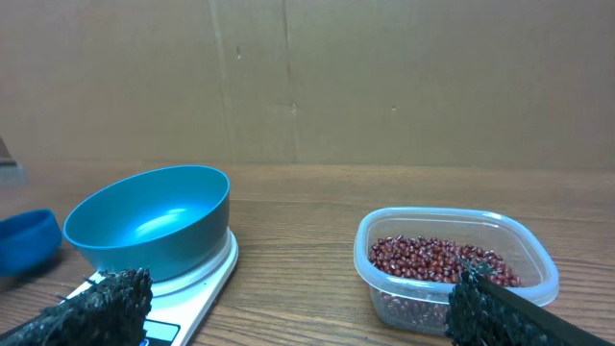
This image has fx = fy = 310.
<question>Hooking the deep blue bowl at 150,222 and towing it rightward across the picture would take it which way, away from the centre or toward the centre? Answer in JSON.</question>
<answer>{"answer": "toward the centre"}</answer>
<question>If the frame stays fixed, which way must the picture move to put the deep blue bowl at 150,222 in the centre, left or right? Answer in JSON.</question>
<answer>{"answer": "right"}</answer>
